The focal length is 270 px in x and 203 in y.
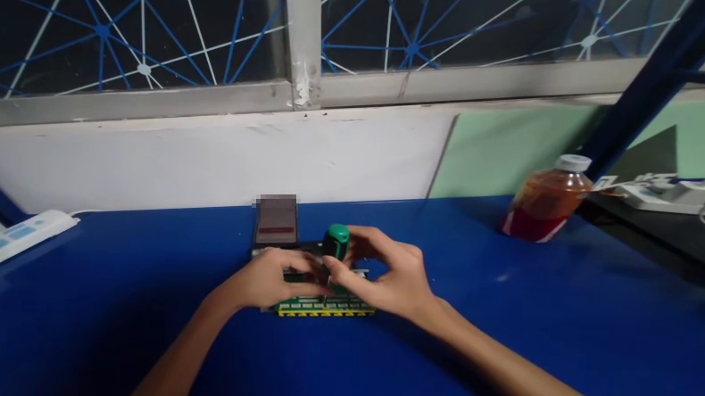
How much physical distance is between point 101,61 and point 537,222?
78.0cm

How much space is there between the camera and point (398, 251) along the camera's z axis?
0.900 feet

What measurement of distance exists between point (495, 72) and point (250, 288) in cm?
63.7

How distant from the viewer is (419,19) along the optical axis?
1.514ft

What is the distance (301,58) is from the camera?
0.414m

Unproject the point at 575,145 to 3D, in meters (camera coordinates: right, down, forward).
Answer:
(0.380, -0.130, 0.599)

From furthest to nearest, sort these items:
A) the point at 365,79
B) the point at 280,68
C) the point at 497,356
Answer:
the point at 365,79 > the point at 280,68 > the point at 497,356

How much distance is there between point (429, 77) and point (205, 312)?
60.2cm

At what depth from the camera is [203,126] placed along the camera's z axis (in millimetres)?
411

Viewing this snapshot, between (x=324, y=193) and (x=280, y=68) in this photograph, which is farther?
(x=324, y=193)

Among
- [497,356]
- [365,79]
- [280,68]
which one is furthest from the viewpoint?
[365,79]

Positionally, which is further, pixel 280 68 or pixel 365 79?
pixel 365 79

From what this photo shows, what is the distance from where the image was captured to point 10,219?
0.443m

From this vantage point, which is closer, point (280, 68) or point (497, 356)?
point (497, 356)

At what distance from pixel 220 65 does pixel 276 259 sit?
0.419 m

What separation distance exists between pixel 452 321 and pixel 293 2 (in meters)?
0.543

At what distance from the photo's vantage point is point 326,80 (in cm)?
50.5

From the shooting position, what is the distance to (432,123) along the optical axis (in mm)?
500

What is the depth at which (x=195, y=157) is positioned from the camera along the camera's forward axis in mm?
452

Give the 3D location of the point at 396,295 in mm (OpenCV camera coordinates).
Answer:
(34, 112, 278)

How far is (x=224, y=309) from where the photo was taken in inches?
10.55

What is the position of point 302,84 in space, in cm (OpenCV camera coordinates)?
(-8.4, -25.9, 44.8)

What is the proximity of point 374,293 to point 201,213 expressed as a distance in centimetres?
40.7
